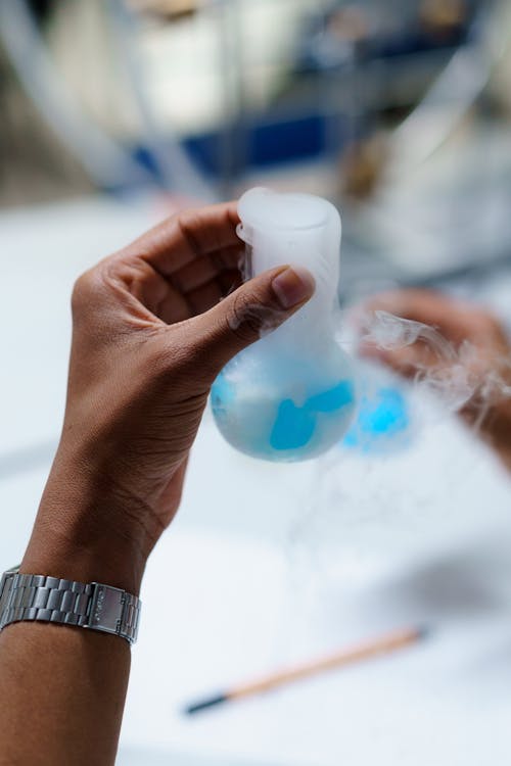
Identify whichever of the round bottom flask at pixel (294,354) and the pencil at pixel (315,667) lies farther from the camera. The pencil.
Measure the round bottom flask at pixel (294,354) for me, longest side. 12 centimeters.
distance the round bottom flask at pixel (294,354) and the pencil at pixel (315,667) 21 centimeters.
